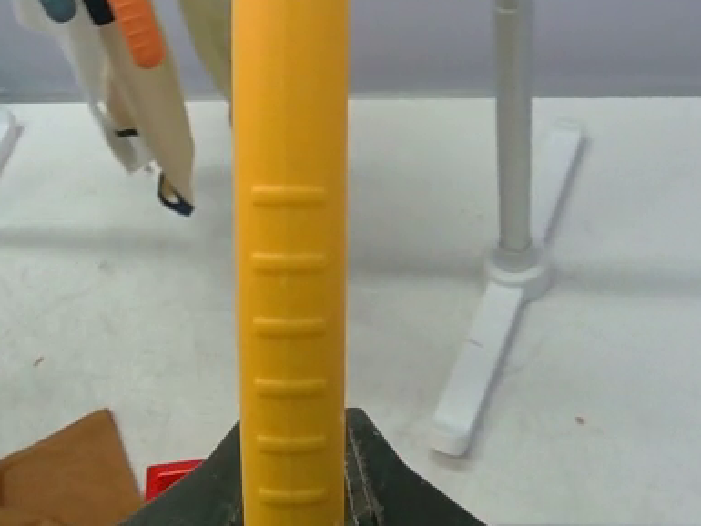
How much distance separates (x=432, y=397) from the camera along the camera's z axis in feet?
1.846

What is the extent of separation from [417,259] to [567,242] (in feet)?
0.431

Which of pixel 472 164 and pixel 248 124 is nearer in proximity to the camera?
pixel 248 124

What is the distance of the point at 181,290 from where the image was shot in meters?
0.671

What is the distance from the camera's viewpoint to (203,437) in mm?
564

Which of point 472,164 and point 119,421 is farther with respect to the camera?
point 472,164

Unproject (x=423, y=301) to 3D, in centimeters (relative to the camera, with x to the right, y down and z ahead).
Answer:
(6.2, 3.4, 62.5)

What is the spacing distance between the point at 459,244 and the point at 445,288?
5.2 centimetres

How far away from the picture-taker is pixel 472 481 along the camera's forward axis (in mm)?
513

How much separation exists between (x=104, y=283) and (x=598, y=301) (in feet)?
1.488

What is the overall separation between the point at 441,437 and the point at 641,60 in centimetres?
48.0

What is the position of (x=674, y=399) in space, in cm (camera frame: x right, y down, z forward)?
(23.9, 10.1, 53.5)

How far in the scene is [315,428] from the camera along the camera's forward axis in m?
0.068

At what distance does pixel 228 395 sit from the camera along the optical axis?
0.587 metres

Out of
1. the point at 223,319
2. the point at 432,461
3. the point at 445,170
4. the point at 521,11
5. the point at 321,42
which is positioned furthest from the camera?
the point at 445,170

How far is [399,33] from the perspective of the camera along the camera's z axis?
31.14 inches

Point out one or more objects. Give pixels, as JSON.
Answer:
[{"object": "yellow hanger", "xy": [290, 159]}]

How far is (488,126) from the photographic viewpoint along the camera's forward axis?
763 millimetres
